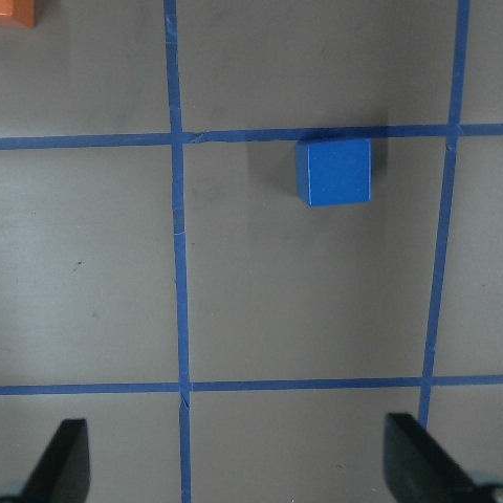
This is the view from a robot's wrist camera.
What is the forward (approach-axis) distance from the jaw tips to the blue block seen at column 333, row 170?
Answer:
Approx. 0.229 m
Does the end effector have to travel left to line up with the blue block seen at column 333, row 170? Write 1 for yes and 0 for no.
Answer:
0
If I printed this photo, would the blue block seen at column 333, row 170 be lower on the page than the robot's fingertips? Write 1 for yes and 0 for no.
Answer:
0
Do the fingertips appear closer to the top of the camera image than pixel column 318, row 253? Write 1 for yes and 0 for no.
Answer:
0
